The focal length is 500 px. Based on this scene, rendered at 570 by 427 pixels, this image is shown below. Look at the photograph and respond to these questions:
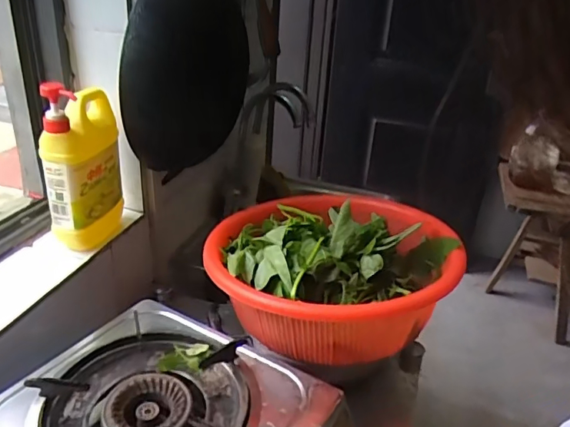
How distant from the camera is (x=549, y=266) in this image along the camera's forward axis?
2126mm

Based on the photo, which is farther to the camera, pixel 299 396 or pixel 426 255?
pixel 426 255

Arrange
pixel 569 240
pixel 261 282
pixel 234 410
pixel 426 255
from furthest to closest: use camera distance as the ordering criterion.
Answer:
pixel 569 240 → pixel 426 255 → pixel 261 282 → pixel 234 410

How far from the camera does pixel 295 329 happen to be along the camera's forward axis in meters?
0.640

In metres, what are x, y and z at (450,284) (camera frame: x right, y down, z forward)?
(0.208, 0.090, 0.633)

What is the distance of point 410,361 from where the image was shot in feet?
2.650

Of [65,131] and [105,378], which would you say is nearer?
[105,378]

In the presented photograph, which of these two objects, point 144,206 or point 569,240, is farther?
point 569,240

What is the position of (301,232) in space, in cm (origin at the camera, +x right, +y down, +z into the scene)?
(2.5, 2.8, 73.8)

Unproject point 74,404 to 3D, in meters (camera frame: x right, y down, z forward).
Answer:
(-0.247, 0.224, 0.587)

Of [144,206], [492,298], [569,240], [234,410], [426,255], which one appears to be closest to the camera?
[234,410]

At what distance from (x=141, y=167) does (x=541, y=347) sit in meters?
1.825

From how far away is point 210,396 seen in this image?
1.992 ft

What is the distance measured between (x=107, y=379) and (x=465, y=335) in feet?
5.579

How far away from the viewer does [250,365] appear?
2.073 ft

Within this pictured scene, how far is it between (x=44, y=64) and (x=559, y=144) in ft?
6.365

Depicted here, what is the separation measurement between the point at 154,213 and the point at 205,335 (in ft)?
1.184

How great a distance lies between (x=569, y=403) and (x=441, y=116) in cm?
147.3

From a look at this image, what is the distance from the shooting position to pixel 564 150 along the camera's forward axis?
2076 mm

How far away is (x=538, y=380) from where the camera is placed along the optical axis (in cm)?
186.1

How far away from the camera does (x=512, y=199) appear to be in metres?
1.948

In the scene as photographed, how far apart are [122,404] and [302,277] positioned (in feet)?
0.881

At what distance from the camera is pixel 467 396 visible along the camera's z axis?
5.800 feet
